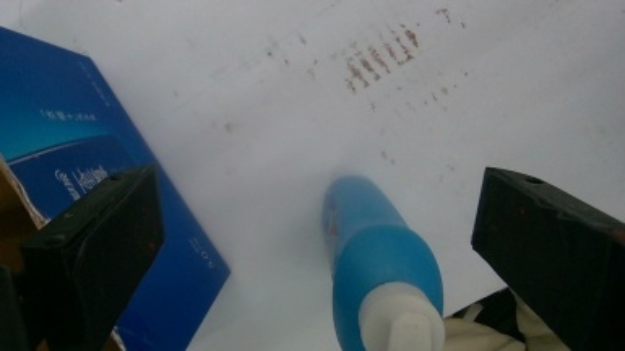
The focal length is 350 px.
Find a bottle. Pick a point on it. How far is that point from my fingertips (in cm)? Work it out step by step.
Where the fingertips would meet: pixel (311, 180), depth ≈ 11.4 cm
Bottle: pixel (385, 267), depth ≈ 14.9 cm
Ahead = object depth − fingertip depth = 14.9 − 11.4 = 3.5 cm
Right of the fingertips ≈ 3.5 cm
Down from the fingertips ≈ 3.9 cm
Total distance = √(ahead² + right² + down²) = √(3.5² + 3.5² + 3.9²) = 6.3 cm
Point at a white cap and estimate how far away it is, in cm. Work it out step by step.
Location: (401, 322)
Edge pixels: (359, 316), (439, 316)
Apparent size = 439 − 359 = 80 px
Real size ≈ 2.9 cm
Distance = focal length × real size ÷ apparent size = 350 × 2.9 ÷ 80 = 12.7 cm
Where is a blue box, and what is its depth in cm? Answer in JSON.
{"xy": [47, 116], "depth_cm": 21.5}
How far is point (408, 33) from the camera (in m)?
0.302
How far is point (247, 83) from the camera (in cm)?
31.2
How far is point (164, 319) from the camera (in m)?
0.210
